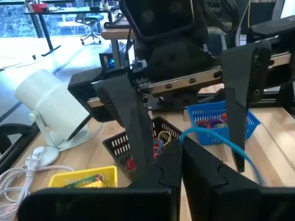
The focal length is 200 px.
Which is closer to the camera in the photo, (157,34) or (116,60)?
(157,34)

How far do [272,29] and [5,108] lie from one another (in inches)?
112.80

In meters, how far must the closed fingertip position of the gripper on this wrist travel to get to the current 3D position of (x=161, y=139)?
0.349

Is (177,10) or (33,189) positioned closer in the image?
(177,10)

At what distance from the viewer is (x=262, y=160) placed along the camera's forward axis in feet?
1.378

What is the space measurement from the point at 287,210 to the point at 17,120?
8.435 ft

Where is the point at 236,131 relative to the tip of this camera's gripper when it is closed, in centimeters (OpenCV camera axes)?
(3.3, -0.8, 0.6)

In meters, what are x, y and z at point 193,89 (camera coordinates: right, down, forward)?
(0.041, -0.018, 0.177)

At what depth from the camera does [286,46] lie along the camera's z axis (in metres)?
0.140

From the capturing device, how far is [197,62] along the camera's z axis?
15.7 cm

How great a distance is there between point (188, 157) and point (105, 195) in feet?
0.177

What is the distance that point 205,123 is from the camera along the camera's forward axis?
21.05 inches

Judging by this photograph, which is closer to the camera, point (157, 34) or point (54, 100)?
point (157, 34)

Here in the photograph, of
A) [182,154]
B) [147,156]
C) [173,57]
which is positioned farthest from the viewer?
[173,57]

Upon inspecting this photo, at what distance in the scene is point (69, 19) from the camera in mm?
4139

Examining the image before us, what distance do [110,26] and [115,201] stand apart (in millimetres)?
2105

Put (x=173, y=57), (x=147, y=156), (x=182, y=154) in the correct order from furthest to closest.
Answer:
1. (x=173, y=57)
2. (x=147, y=156)
3. (x=182, y=154)

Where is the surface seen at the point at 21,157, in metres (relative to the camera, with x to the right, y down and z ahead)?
(-0.296, 0.112, 0.494)

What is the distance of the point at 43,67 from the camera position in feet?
11.649

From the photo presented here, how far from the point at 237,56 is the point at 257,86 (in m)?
0.033

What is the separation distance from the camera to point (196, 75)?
0.521ft

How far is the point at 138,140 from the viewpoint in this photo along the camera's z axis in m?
0.134

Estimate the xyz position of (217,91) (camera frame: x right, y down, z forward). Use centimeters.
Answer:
(21.6, -5.8, 59.5)

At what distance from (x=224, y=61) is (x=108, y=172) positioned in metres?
0.305

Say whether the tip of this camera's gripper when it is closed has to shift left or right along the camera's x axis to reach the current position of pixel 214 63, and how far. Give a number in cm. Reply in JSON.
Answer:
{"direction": "right", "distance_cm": 3.5}

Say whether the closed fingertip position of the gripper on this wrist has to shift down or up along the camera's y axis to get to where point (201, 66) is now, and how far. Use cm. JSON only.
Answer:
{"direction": "up", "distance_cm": 5.6}

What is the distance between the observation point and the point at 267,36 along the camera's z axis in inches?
4.93
